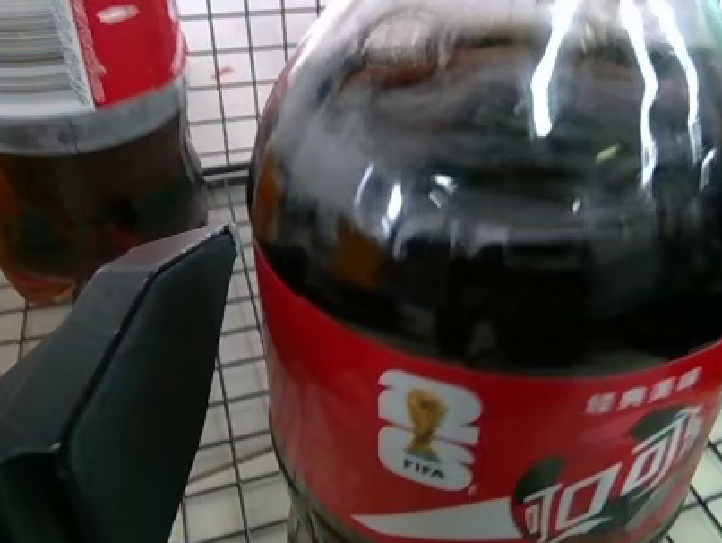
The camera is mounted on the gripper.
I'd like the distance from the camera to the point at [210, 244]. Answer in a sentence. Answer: Along the camera's viewing axis, the point at [210, 244] is 9.3 centimeters out.
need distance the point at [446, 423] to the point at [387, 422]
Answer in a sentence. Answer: Going straight from the point at [446, 423] to the point at [387, 422] covers 0.6 centimeters.
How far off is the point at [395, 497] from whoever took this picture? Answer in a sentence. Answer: The point at [395, 497] sits 8.0 centimeters from the camera.
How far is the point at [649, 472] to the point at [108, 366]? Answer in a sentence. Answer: The actual distance between the point at [649, 472] and the point at [108, 366] is close to 5.8 centimeters.
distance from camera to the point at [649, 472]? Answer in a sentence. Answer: The camera's distance to the point at [649, 472] comes out to 7.8 centimeters.
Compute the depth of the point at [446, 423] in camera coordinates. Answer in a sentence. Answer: The camera's distance to the point at [446, 423] comes out to 7.0 centimeters.
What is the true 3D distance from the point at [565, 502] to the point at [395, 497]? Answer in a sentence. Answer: The estimated distance from the point at [395, 497] to the point at [565, 502] is 1.9 centimeters.
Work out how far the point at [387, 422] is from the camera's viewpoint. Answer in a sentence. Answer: Looking through the camera, the point at [387, 422] is about 7.3 centimeters away.
